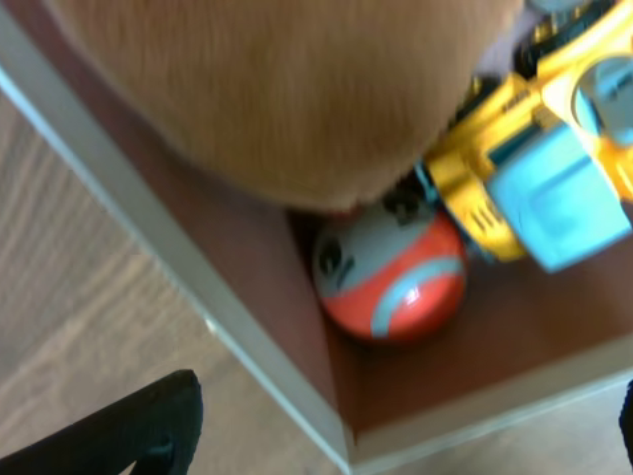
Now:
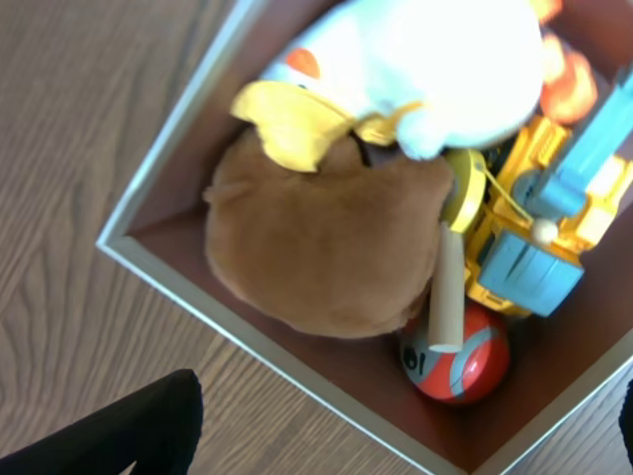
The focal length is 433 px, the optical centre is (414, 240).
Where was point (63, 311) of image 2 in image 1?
out of view
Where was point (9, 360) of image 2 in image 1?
out of view
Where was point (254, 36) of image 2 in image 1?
out of view
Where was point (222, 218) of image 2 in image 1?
out of view
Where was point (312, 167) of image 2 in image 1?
out of view
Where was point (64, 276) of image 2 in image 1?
out of view
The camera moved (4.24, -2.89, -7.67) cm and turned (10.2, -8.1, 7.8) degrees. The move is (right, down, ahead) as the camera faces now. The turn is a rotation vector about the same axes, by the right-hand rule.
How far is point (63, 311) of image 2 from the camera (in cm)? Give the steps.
Match in image 1: out of view, so can't triangulate
Depth: about 27.5 cm
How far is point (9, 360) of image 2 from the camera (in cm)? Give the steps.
Match in image 1: out of view, so can't triangulate
Depth: about 28.7 cm
